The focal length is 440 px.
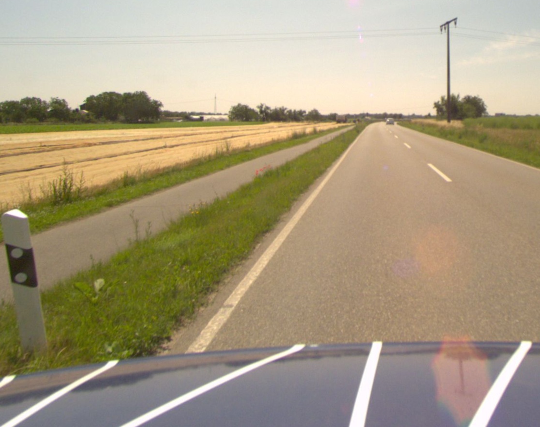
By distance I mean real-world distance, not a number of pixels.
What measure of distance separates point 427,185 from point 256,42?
121 feet

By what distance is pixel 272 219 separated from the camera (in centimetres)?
732

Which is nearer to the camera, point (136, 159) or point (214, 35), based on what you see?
point (136, 159)

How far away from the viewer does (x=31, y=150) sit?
43559 millimetres

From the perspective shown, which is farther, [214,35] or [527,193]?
[214,35]

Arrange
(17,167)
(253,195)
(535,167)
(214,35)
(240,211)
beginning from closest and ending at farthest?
1. (240,211)
2. (253,195)
3. (535,167)
4. (17,167)
5. (214,35)

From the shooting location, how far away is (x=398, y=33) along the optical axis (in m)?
41.9

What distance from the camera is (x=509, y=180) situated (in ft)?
34.4

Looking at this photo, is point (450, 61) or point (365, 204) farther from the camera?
point (450, 61)

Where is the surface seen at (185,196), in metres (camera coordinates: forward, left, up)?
(13.51, 2.21, 0.53)

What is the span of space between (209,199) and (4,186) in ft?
35.9

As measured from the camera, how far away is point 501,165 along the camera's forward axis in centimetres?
1352

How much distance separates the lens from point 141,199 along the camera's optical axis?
13.2 metres

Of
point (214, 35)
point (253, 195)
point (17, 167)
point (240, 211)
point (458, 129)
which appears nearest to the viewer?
point (240, 211)

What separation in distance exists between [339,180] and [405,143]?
580 inches

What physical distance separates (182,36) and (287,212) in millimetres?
36396

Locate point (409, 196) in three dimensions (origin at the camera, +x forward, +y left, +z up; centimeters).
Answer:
(888, -289, 28)

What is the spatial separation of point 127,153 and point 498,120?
33783 millimetres

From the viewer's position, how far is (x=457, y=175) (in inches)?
451

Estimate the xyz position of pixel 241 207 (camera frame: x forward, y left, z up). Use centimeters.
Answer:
(894, 45, 14)

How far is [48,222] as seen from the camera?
1075 cm

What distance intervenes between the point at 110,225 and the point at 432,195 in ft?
22.0

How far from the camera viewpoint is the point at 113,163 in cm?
2721
